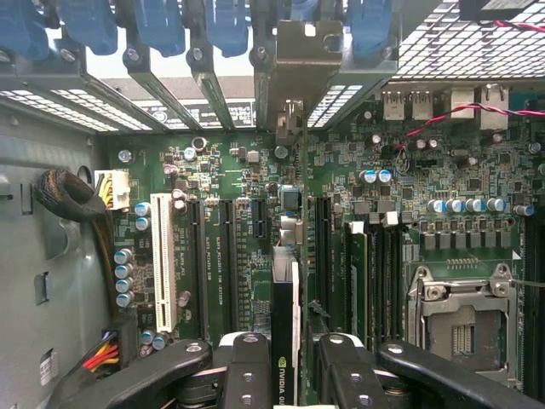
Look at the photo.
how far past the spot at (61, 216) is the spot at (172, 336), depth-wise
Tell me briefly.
Around 6.3 centimetres, I think.
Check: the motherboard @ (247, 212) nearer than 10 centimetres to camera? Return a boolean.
false
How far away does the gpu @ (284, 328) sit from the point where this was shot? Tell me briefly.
It's about 11.7 centimetres away.
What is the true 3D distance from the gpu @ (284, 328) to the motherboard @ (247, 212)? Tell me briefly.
That's roughly 11.0 centimetres.
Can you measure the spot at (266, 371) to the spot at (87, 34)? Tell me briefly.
~10.6 centimetres
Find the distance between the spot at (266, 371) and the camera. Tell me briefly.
About 8.7 centimetres from the camera.
